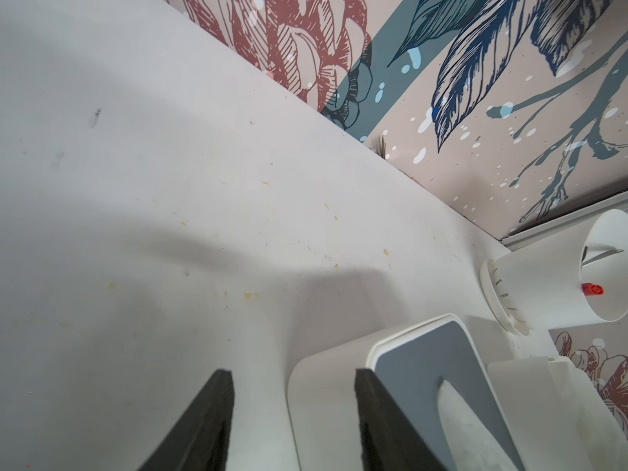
Operator: Based on this photo, what's the distance between the spot at <82, 273> and the spot at <536, 176>, in cm? Just the number.
Robot: 74.0
Operator: Guess how far the spot at <82, 273> is from the lens. I need it in cm. Just the number.
Robot: 11.0
Operator: Length of the straight line joining the spot at <526, 434> and the spot at <415, 195>, in cm? Just the number.
Robot: 28.7
Operator: distance the spot at <13, 203> and the spot at <69, 135>
I need it in cm. Just the number.
Robot: 4.4
Operator: Depth of the spot at <468, 303> from the viewer, in cm? Just the number.
Robot: 38.2
